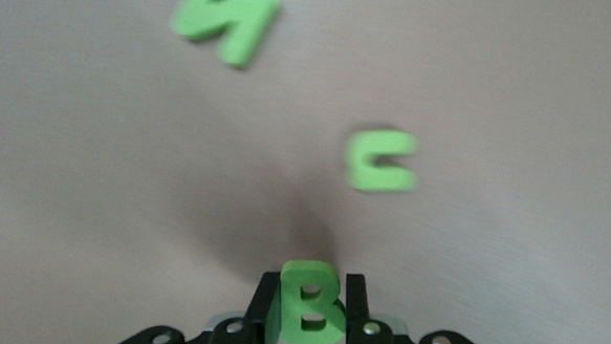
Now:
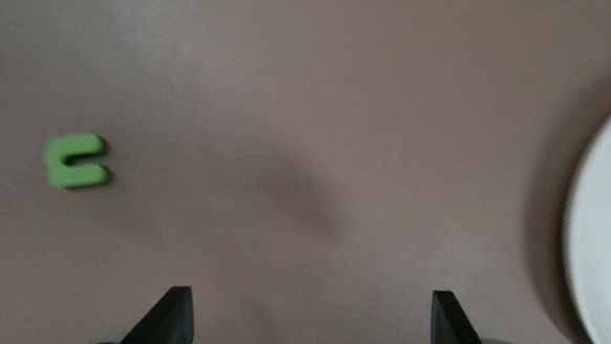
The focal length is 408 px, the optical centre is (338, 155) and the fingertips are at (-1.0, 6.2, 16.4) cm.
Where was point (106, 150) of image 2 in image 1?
[416, 150]
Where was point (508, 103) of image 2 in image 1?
out of view
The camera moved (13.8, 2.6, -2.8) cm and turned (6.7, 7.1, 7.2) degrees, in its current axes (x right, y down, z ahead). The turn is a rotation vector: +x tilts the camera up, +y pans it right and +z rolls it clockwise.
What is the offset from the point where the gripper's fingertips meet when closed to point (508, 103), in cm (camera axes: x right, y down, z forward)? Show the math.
Same point in image 1: out of view, so can't triangulate
Estimated depth ≈ 23.7 cm
Right of the camera = (x - centre x) · depth / focal length = (508 - 338) · 23.7 / 408 = 9.9 cm
Down from the camera = (y - centre y) · depth / focal length = (103 - 155) · 23.7 / 408 = -3.0 cm
Offset = (right, down, depth) - fingertips = (9.9, -3.0, 23.7) - (-1.0, 6.2, 16.4) = (10.9, -9.2, 7.3) cm
Between the fingers? no
